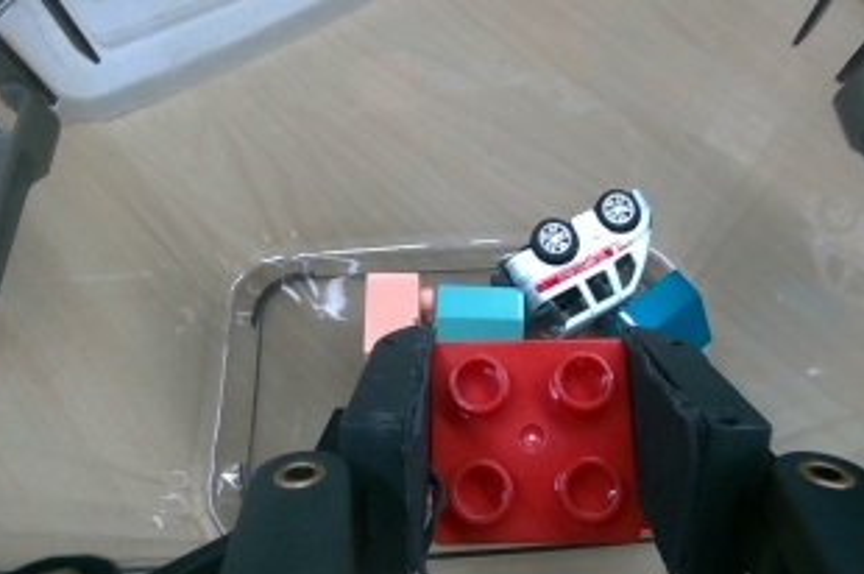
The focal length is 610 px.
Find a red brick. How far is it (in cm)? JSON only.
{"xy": [530, 444], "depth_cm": 9.4}
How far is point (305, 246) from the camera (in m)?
0.27
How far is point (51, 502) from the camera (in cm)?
22.2
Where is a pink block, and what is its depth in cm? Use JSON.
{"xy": [388, 307], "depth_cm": 22.0}
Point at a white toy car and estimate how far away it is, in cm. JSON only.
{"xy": [583, 257], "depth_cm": 21.9}
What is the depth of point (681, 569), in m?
0.08
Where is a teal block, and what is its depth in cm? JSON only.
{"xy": [477, 310], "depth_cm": 21.7}
